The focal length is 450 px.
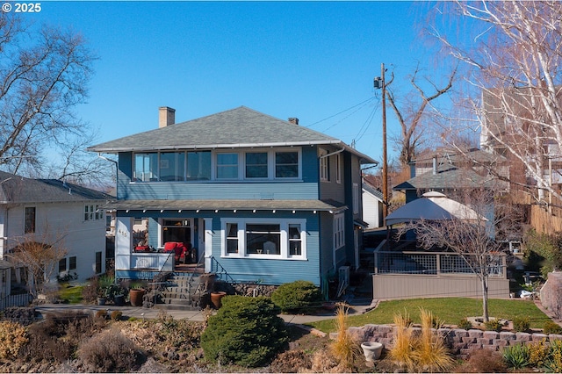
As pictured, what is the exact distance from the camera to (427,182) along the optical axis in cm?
2305

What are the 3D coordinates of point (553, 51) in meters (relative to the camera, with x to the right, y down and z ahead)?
(4.46, -2.22, 7.34)

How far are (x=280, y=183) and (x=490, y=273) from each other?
26.9 feet

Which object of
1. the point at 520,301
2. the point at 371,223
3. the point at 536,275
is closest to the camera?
the point at 520,301

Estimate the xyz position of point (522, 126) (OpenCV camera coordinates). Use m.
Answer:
(5.08, -1.26, 9.43)

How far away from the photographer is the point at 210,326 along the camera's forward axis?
493 inches

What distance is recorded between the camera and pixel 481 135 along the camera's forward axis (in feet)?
35.3

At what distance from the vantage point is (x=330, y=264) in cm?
1828

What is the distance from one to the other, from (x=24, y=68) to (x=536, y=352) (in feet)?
68.7

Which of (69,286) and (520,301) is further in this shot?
(69,286)

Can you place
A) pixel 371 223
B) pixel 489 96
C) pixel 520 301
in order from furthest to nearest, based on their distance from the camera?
1. pixel 371 223
2. pixel 520 301
3. pixel 489 96

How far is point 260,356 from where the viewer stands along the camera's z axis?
11.4m

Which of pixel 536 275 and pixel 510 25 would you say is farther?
pixel 536 275

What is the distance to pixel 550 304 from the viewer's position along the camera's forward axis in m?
13.5

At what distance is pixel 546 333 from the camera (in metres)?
10.9

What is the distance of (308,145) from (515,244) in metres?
13.8

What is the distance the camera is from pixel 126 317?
583 inches

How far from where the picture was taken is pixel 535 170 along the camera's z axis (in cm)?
828

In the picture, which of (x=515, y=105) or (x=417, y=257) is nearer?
(x=515, y=105)

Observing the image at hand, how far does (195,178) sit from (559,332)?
13373mm

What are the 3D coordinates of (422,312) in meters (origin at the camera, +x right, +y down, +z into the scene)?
(3.66, 3.23, 11.59)

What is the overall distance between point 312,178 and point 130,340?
8369 millimetres

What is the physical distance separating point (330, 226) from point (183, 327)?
7589 millimetres
